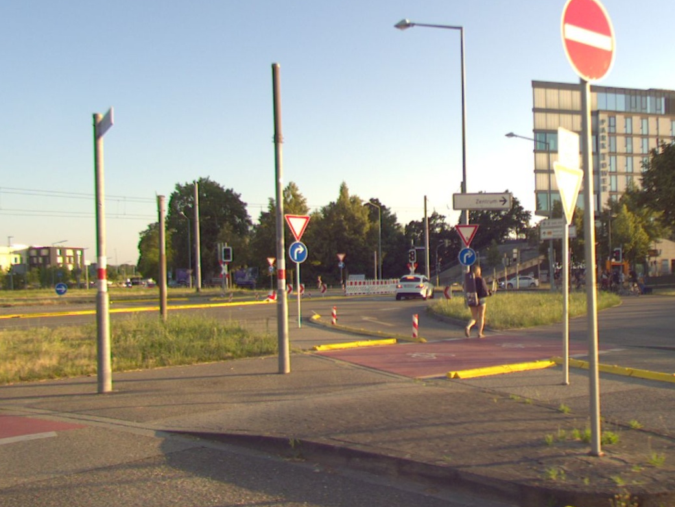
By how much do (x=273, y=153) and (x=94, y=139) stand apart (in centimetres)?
243

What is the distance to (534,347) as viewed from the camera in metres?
12.6

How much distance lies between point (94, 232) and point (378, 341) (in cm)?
674

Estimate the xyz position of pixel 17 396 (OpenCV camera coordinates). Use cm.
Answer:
(-419, 185, 908)

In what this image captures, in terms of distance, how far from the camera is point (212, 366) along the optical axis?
36.8 ft

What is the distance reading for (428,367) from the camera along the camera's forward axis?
10.1 meters

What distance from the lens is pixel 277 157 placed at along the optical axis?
32.6 feet

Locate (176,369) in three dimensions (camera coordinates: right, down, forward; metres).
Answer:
(-2.65, 1.89, 11.14)

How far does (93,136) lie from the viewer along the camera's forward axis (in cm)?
900

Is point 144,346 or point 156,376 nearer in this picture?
point 156,376

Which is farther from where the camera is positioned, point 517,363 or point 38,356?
point 38,356

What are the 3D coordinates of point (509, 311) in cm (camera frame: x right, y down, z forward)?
(565, 185, 2067)

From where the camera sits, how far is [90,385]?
9795 millimetres

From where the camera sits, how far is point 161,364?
1132cm

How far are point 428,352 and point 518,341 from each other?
313 cm

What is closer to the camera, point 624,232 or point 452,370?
point 452,370

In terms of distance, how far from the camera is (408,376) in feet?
30.1

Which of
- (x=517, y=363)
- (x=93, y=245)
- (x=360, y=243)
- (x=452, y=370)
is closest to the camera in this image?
(x=93, y=245)

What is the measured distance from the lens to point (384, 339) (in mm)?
15224

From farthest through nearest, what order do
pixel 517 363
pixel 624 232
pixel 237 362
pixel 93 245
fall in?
pixel 624 232, pixel 237 362, pixel 517 363, pixel 93 245

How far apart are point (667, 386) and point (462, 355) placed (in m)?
4.29

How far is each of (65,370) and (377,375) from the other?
5.02 meters

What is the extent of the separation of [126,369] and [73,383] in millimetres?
1125
